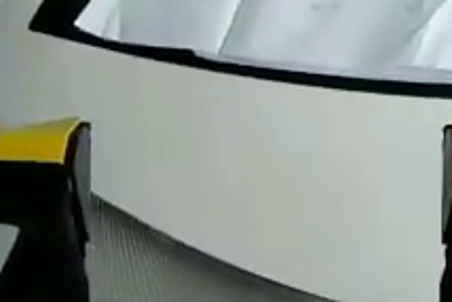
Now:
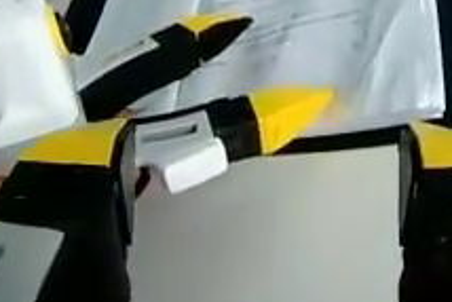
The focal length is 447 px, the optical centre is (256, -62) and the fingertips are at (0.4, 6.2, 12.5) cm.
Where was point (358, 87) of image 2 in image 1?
[408, 44]
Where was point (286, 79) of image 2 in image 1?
[344, 24]
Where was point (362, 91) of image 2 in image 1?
[410, 49]
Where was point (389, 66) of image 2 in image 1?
[437, 35]
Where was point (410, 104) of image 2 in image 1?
out of view
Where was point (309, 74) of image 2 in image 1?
[365, 25]
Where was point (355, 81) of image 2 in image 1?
[406, 39]
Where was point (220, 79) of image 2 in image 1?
[277, 8]
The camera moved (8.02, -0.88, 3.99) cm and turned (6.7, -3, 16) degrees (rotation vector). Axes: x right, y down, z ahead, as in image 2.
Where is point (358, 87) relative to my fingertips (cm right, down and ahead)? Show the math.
Same point in image 1: (408, 44)
Lens distortion: too large to triangulate
Depth by eye ≈ 21.6 cm
Right of the camera ≈ 5.2 cm
Down from the camera ≈ 7.7 cm
Offset = (right, down, depth) − fingertips = (5.2, 7.7, 21.6) − (0.4, 6.2, 12.5) = (4.8, 1.5, 9.1) cm
Between the fingers? no
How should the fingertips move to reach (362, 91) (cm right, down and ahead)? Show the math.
Same point in image 1: (410, 49)
Lens distortion: too large to triangulate
Depth by eye ≈ 21.2 cm
Right of the camera ≈ 5.3 cm
Down from the camera ≈ 7.8 cm
Offset = (right, down, depth) − fingertips = (5.3, 7.8, 21.2) − (0.4, 6.2, 12.5) = (4.9, 1.6, 8.7) cm
Between the fingers? no
